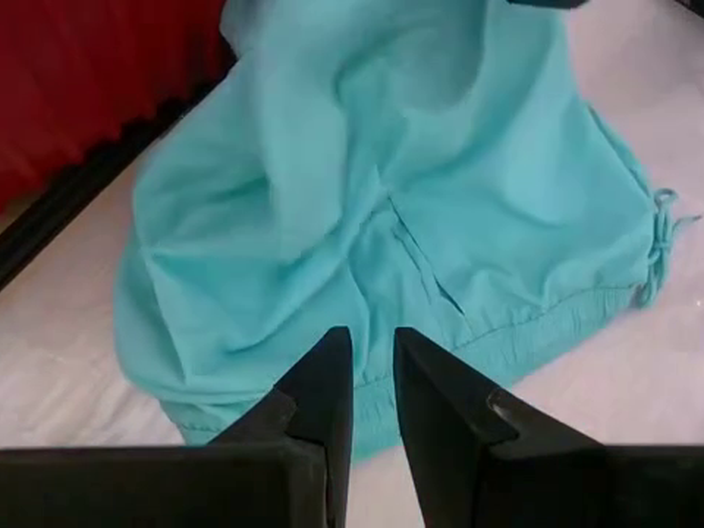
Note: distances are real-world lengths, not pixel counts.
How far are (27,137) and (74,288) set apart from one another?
0.113m

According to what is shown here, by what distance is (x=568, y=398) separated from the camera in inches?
15.14

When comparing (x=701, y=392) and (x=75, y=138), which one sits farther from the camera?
(x=701, y=392)

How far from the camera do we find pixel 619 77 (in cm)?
51.8

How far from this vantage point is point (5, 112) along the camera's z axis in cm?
24.1

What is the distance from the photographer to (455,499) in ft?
0.225

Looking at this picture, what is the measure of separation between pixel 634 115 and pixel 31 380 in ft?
1.942

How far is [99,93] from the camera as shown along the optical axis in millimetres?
285

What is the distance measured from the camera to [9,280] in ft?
1.048

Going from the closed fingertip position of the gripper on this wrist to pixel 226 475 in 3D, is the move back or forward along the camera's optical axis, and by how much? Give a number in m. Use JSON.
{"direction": "back", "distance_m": 0.075}

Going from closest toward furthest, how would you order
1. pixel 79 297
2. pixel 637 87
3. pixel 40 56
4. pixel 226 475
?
pixel 226 475, pixel 40 56, pixel 79 297, pixel 637 87

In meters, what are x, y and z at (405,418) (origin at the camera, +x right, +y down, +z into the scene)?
(0.010, 0.031, 0.094)

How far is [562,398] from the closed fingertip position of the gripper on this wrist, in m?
0.330

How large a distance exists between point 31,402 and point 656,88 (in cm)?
64.5

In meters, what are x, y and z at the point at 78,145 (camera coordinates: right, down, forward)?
(-0.184, -0.079, 0.308)

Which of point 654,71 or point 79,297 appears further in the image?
point 654,71

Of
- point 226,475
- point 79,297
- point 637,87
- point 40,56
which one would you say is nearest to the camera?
point 226,475

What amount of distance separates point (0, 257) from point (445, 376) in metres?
0.346

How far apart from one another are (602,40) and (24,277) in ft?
1.983

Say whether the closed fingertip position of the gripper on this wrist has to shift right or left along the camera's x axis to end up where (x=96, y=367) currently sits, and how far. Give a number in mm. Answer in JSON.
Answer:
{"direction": "left", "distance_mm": 181}

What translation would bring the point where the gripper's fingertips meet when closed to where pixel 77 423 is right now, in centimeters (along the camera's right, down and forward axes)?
(-18.7, 8.5, 19.2)

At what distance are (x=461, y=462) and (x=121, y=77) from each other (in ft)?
1.022

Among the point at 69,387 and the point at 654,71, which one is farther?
the point at 654,71

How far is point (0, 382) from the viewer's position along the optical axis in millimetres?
299

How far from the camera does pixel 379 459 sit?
1.104 feet

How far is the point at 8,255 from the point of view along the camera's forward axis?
31.4 centimetres

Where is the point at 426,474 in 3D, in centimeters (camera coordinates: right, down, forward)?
(1.3, 3.7, 8.3)
